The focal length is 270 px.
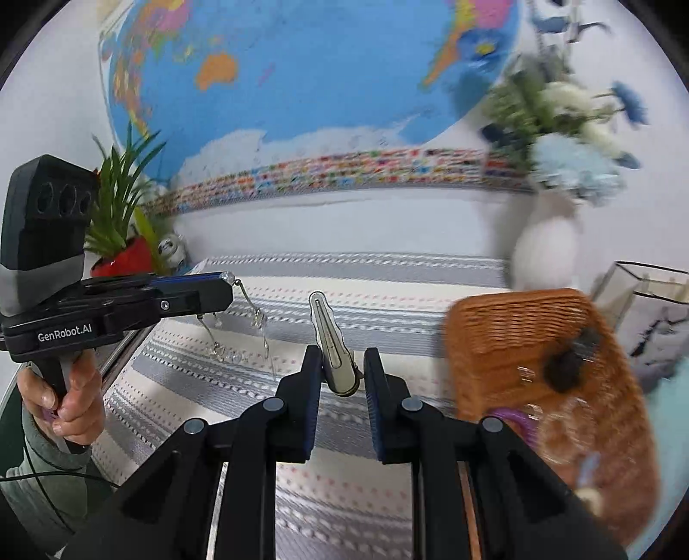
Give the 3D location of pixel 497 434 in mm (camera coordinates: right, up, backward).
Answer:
(46, -44, -61)

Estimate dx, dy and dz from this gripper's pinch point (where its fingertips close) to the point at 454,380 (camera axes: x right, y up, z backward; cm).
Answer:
(8.6, -3.7, -5.8)

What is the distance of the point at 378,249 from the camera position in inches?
17.12

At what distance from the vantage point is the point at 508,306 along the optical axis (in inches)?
9.31

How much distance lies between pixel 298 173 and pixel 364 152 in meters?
0.11

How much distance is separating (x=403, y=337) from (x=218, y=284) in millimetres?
235

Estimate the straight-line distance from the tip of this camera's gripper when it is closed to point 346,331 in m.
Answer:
0.21

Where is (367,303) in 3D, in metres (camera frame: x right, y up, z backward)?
(0.033, -0.023, -0.368)

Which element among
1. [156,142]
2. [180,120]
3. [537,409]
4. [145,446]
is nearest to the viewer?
[537,409]

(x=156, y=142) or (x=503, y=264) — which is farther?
(x=156, y=142)

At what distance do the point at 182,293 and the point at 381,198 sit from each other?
0.33 meters

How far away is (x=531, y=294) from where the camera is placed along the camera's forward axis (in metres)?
0.23

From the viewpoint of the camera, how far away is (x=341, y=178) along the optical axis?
376 mm

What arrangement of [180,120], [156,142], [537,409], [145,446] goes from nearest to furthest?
[537,409] < [145,446] < [180,120] < [156,142]

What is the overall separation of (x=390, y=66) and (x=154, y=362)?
559 mm

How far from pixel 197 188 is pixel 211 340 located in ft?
1.03

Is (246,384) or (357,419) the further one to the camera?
(246,384)

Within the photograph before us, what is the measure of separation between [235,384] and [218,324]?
5.07 inches

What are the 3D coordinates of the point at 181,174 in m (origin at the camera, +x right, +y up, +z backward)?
(-0.340, 0.235, -0.441)

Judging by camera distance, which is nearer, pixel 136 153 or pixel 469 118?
pixel 469 118

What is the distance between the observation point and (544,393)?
0.19m

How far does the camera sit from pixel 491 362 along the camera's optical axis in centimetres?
24.3

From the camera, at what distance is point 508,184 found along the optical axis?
302mm

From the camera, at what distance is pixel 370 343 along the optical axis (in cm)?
31.5

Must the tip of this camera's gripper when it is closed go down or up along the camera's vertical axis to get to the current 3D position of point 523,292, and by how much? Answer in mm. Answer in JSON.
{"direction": "up", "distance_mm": 30}

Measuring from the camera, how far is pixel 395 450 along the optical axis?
6.6cm

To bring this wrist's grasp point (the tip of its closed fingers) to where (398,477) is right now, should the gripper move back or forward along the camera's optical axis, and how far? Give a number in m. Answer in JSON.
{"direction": "forward", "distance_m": 0.056}
